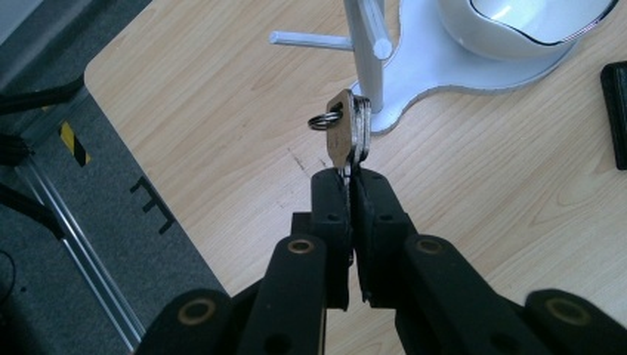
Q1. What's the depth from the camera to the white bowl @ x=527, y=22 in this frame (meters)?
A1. 0.295

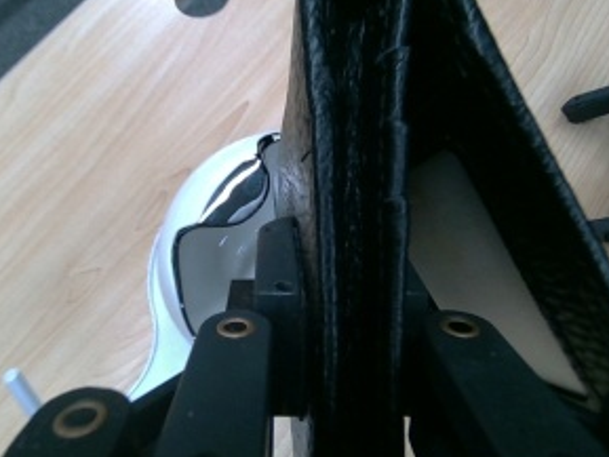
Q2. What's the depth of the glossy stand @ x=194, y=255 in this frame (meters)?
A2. 0.212

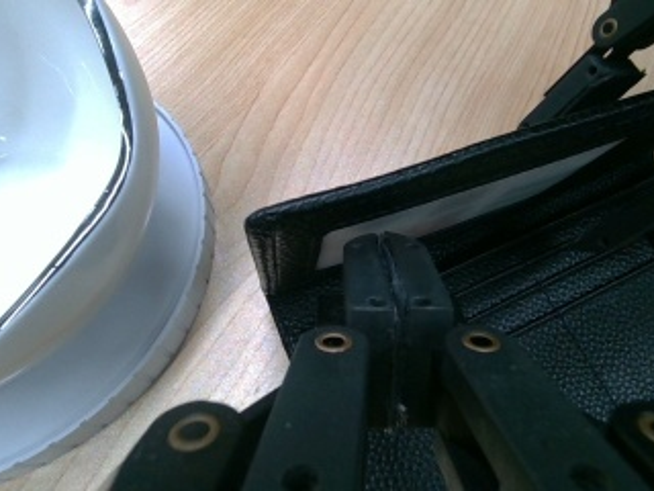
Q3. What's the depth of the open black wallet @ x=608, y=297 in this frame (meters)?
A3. 0.164

